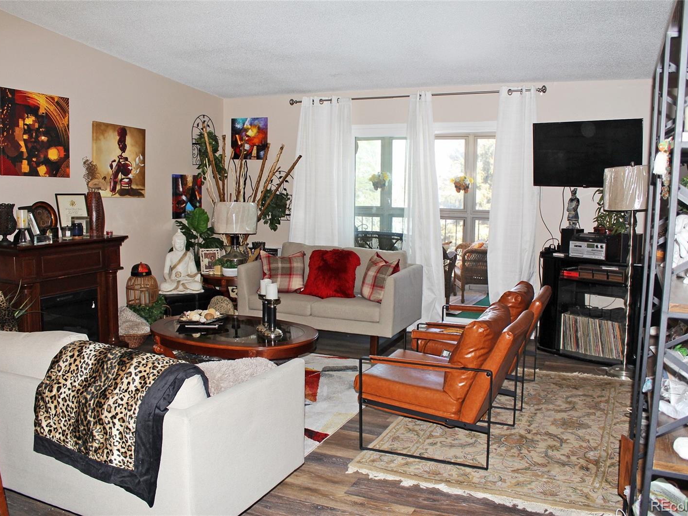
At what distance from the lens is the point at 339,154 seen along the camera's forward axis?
6.96 meters

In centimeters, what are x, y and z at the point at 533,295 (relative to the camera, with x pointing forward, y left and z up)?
(413, -133, -26)

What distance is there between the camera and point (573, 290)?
573cm

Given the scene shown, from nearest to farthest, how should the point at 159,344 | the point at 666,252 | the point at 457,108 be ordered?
the point at 666,252 → the point at 159,344 → the point at 457,108

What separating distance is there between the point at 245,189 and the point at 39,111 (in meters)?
2.94

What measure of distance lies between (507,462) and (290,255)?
137 inches

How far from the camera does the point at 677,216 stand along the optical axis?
261 centimetres

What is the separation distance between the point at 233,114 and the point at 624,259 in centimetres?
497

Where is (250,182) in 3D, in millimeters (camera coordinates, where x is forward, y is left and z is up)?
(7577, 1220, 983)

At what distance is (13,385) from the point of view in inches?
107

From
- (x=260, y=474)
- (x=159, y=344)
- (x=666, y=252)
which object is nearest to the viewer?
(x=666, y=252)

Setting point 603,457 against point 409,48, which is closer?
point 603,457

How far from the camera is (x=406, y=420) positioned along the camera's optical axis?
13.1 ft

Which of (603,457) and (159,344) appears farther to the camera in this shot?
(159,344)

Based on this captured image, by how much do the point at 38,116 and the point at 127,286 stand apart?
1.85 m

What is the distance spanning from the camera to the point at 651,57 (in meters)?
5.08

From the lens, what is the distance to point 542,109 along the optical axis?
20.5 ft

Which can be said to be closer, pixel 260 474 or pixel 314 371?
pixel 260 474

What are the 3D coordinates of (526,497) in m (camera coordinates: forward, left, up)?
(2.99, -0.93, -1.23)

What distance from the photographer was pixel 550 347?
5.79 m

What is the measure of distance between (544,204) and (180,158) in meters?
4.17

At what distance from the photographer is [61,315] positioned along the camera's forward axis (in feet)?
16.1

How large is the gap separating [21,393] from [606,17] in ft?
14.0
